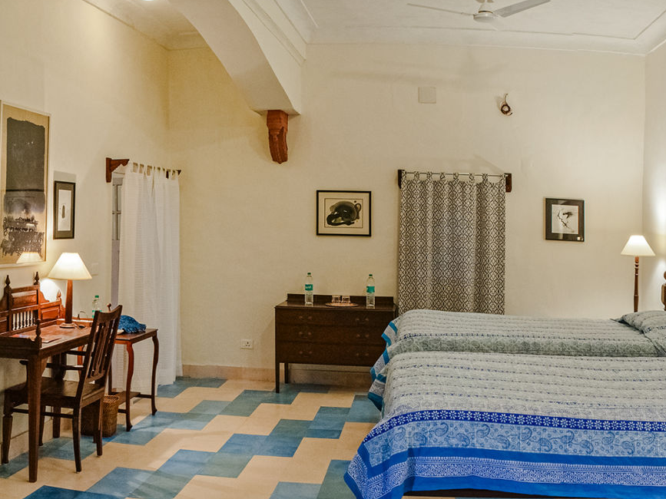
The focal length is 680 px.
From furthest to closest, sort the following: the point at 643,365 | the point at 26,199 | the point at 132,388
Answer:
the point at 132,388, the point at 26,199, the point at 643,365

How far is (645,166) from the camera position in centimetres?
622

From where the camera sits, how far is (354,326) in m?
6.16

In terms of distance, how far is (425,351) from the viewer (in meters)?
4.49

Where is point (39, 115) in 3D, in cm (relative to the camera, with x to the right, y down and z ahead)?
(-198, -90, 470)

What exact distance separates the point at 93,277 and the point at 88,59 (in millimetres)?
1665

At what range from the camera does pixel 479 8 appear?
17.6 feet

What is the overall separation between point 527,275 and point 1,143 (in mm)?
4494

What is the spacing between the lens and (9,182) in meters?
4.43

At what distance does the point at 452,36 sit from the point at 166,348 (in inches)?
151

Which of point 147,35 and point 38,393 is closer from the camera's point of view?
point 38,393

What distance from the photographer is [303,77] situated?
6581 mm

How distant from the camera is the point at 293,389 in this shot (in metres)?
6.36

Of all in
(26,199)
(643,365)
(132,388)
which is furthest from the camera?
(132,388)

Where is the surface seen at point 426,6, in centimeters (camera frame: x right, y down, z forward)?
(73, -190, 547)

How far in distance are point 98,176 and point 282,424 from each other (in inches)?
96.0

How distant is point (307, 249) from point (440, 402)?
3852mm

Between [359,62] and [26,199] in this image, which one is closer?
[26,199]

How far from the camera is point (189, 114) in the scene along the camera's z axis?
6.74m

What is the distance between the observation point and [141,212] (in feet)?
19.4

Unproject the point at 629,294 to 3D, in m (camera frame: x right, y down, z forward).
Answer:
(2.75, 0.42, 6.30)

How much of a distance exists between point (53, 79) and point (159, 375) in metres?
2.71

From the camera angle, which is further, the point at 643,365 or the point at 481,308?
the point at 481,308
